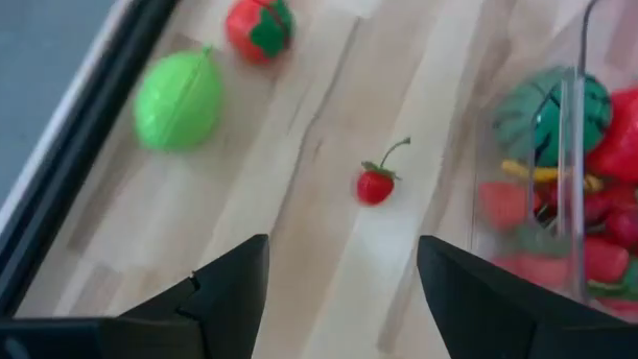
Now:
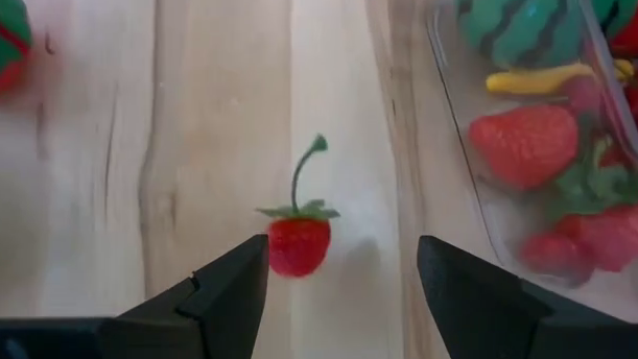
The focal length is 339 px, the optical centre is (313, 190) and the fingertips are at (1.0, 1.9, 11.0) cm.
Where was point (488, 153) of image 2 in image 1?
[486, 203]
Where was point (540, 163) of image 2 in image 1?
[513, 220]
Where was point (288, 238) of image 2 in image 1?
[372, 182]
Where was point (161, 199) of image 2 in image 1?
[314, 141]
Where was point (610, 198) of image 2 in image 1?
[545, 250]
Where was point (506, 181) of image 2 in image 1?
[492, 221]
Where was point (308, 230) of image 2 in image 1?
[383, 181]
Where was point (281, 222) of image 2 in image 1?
[371, 172]
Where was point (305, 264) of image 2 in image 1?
[373, 200]
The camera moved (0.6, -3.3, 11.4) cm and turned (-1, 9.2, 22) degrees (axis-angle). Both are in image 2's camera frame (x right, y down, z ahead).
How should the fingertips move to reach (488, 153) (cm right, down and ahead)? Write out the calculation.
In image 1: (486, 203)
Lens distortion: small
Corrected for the turn = (486, 203) rotated by (1, -9.2, -22) degrees = (415, 145)
Parallax in x = 415 - 488 = -73 px
Pixels from centre = 415 - 313 = 102 px
Depth = (focal length * move right - pixels from centre * move ahead) / parallax = (339 * 0.6 - 102 * 11.4) / (-73) = (203.4 - 1162.8) / (-73) = -959.4 / (-73) = 13.1 cm
Right of the camera = (x - centre x) * depth / focal length = (488 - 313) * 13.1 / 339 = 6.8 cm
Down from the camera = (y - centre y) * depth / focal length = (153 - 190) * 13.1 / 339 = -1.4 cm
From the fingertips = (right, down, depth) - fingertips = (6.8, -1.4, 13.1) - (1.0, 1.9, 11.0) = (5.8, -3.3, 2.1) cm
Between the fingers? no
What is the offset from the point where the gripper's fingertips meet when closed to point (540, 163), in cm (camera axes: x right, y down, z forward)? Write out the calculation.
In image 1: (513, 220)
Lens distortion: small
Corrected for the turn = (513, 220) rotated by (1, -9.2, -22) degrees = (443, 151)
Parallax in x = 443 - 540 = -97 px
Pixels from centre = 443 - 313 = 130 px
Depth = (focal length * move right - pixels from centre * move ahead) / parallax = (339 * 0.6 - 130 * 11.4) / (-97) = (203.4 - 1482) / (-97) = -1278.6 / (-97) = 13.2 cm
Right of the camera = (x - centre x) * depth / focal length = (540 - 313) * 13.2 / 339 = 8.8 cm
Down from the camera = (y - centre y) * depth / focal length = (163 - 190) * 13.2 / 339 = -1.1 cm
From the fingertips = (right, down, depth) - fingertips = (8.8, -1.1, 13.2) - (1.0, 1.9, 11.0) = (7.8, -3.0, 2.2) cm
Between the fingers? no
